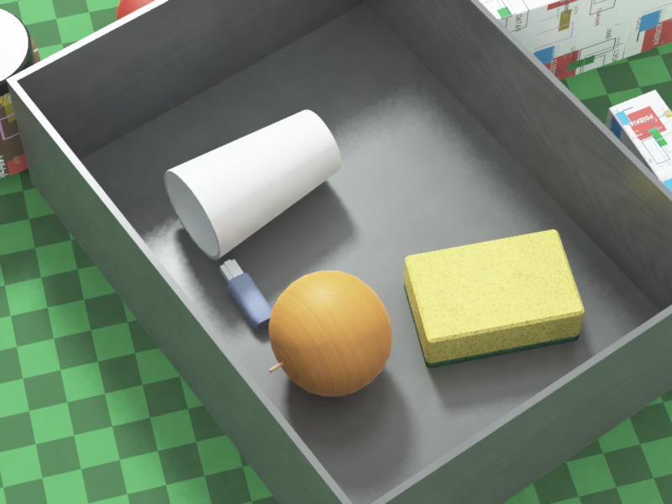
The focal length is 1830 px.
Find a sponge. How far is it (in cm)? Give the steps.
Position in the image: (492, 298)
Endpoints: (411, 313), (575, 282)
Apparent size = √((575 - 411)² + (313 - 282)²) = 167 px
Real size ≈ 11.2 cm
Distance = focal length × real size / apparent size = 1830 × 11.2 / 167 = 122.7 cm
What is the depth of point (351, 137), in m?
1.350
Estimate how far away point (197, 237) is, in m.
1.298
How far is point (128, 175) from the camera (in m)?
1.332
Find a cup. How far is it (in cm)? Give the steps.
Position in the image: (251, 181)
Endpoints: (180, 220), (335, 143)
Apparent size = √((335 - 180)² + (220 - 143)²) = 173 px
Real size ≈ 12.4 cm
Distance = focal length × real size / apparent size = 1830 × 12.4 / 173 = 131.2 cm
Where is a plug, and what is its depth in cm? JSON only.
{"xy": [246, 295], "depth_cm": 126.0}
